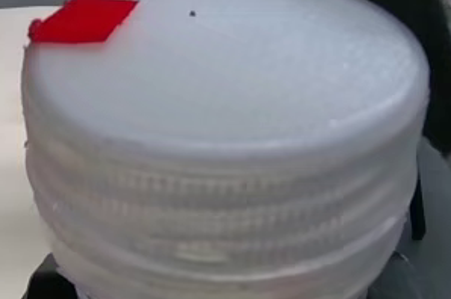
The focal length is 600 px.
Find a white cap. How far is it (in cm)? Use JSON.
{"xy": [273, 203], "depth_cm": 4.9}
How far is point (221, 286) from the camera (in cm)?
5.2
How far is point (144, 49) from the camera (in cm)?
5.6
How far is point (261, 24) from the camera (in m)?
0.058
